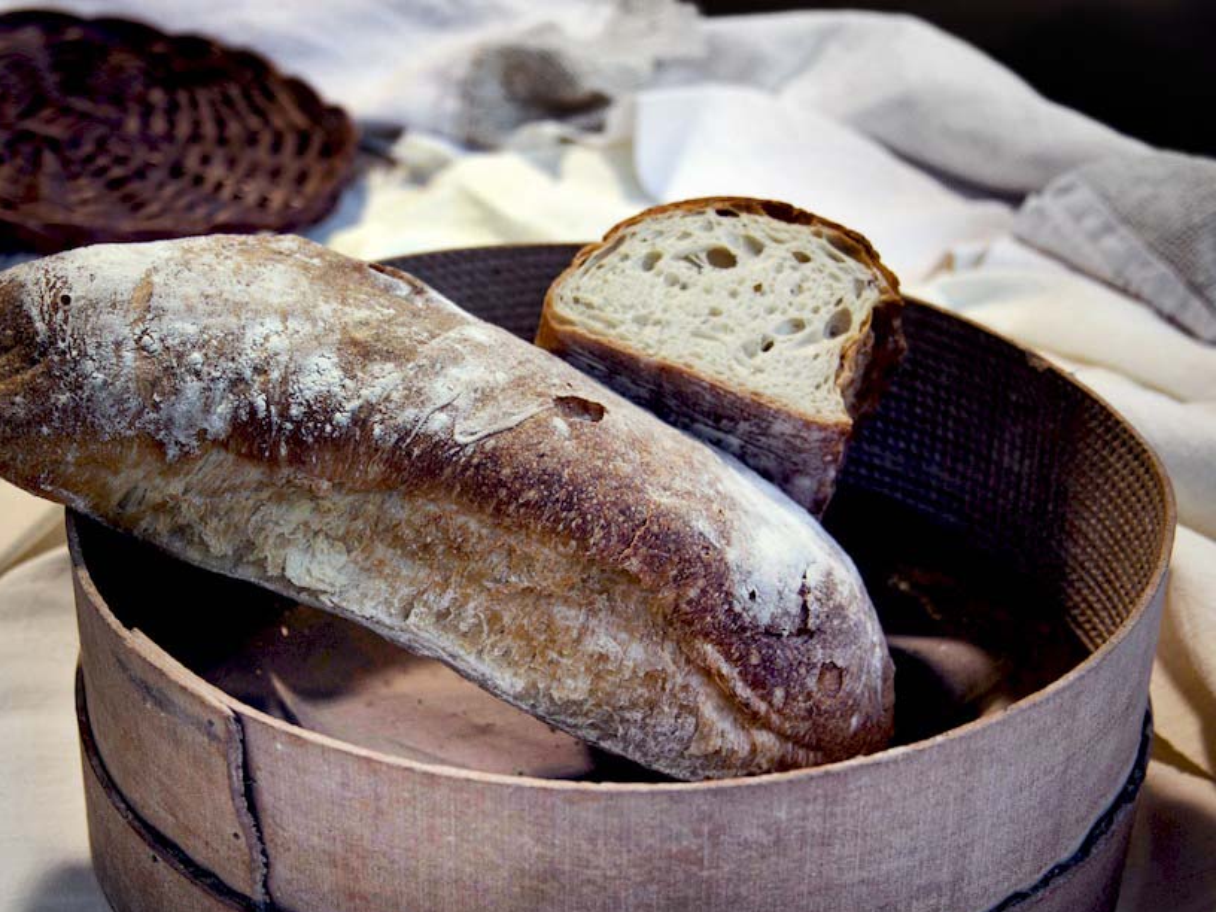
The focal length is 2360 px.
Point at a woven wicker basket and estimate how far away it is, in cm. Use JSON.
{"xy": [49, 128], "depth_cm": 114.2}
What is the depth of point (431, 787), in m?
0.642
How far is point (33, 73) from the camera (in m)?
1.194
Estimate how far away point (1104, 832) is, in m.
0.715
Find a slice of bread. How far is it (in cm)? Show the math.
Location: (738, 328)
Edge pixels: (565, 271), (884, 382)
Span in pixels = √((884 − 565)² + (382 − 271)²) = 338 px
Actual span ≈ 11.3 cm
Depth = focal length × actual span / span in pixels = 2360 × 11.3 / 338 = 78.9 cm
